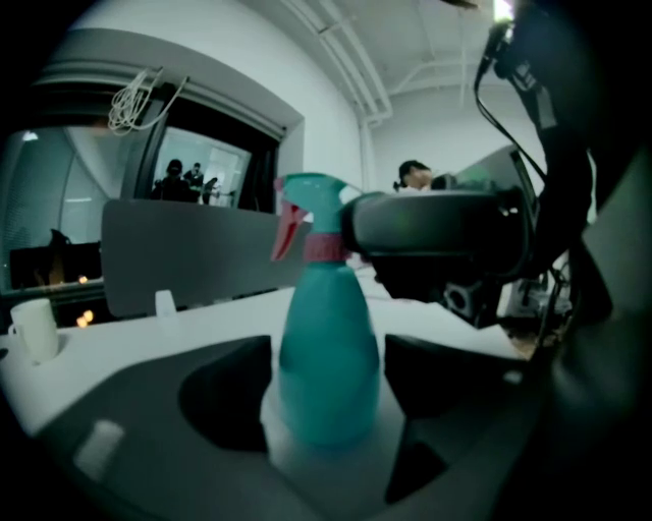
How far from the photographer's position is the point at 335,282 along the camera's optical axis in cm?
9.3

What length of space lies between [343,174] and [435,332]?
133.0 cm

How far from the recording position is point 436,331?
0.728ft

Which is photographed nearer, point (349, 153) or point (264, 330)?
point (264, 330)

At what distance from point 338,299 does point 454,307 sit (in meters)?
0.115

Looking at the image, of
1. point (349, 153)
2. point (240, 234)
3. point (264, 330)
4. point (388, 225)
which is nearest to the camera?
point (388, 225)

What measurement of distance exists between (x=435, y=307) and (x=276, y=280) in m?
0.456

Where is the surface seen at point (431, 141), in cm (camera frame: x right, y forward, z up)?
(120.5, 130.7, 138.6)

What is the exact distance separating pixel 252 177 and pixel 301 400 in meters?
1.228

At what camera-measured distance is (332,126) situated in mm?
1054

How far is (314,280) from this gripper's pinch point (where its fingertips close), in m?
0.047

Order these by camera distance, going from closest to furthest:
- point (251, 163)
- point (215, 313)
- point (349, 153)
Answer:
point (215, 313), point (251, 163), point (349, 153)

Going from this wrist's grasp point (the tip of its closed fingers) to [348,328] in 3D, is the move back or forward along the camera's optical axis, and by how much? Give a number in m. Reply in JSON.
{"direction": "back", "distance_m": 0.040}

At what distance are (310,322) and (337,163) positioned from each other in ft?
4.411

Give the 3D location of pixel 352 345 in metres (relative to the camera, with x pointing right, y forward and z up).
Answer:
(0.012, 0.068, -0.041)

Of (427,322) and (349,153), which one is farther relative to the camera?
(349,153)

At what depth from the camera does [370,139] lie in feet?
5.503

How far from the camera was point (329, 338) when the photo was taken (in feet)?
0.222

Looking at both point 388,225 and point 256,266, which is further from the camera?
point 256,266

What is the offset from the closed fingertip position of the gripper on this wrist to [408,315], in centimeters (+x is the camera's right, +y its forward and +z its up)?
(16.2, 18.3, -6.5)

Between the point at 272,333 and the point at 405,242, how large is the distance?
251mm

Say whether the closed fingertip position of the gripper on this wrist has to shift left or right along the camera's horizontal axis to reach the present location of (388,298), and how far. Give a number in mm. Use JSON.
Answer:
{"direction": "right", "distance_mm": 164}

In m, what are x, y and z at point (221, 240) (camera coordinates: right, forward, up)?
(-0.262, 0.331, 0.049)

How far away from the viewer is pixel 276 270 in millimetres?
471

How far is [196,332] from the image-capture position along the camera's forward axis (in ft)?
0.670

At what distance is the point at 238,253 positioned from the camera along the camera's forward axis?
1.213 feet

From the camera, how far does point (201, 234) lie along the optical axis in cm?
29.0
